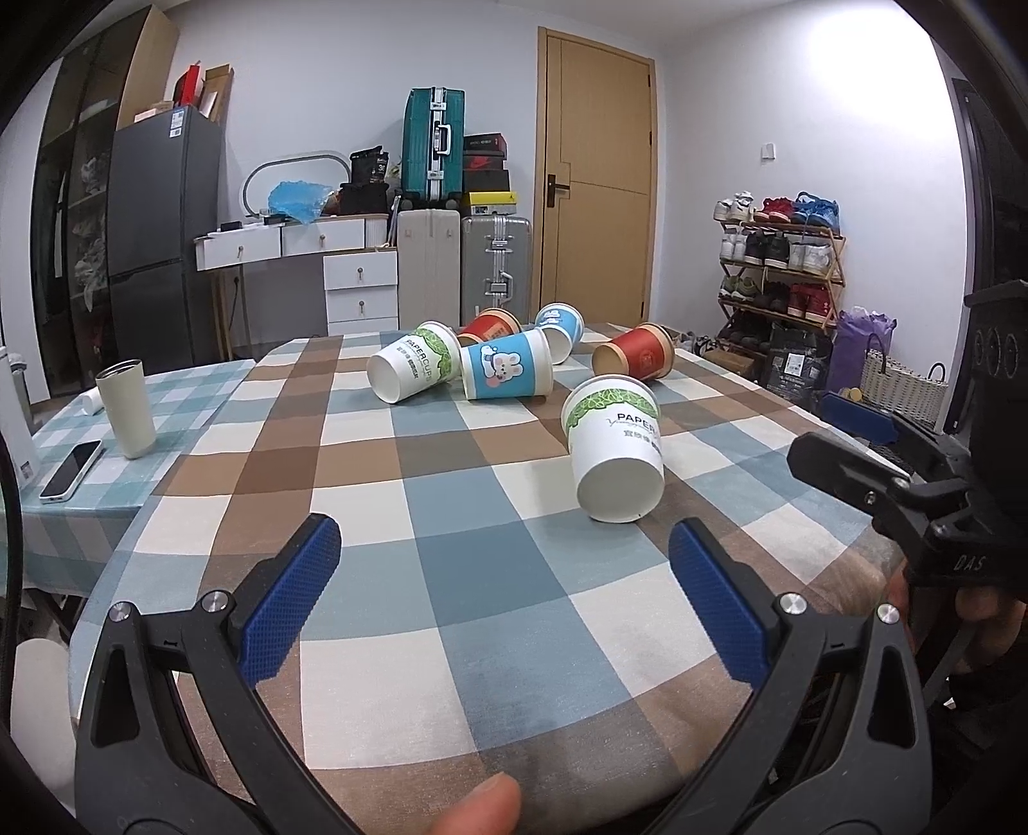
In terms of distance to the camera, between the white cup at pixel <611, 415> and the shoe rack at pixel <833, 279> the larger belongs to the shoe rack.
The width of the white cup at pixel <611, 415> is 6cm.
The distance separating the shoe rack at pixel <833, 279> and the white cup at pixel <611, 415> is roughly 175cm.
